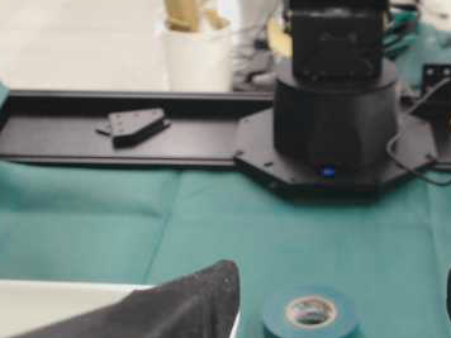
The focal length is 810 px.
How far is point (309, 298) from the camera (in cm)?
60.7
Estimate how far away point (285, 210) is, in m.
0.756
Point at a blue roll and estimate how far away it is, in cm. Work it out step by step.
Location: (311, 319)
Edges: (263, 329), (356, 317)
Size in pixels = sqrt((356 - 263)^2 + (329 - 317)^2) = 94 px
Physical size ≈ 6.8 cm
Depth = focal length * physical size / size in pixels = 810 * 6.8 / 94 = 58.6 cm
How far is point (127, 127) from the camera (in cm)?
87.5
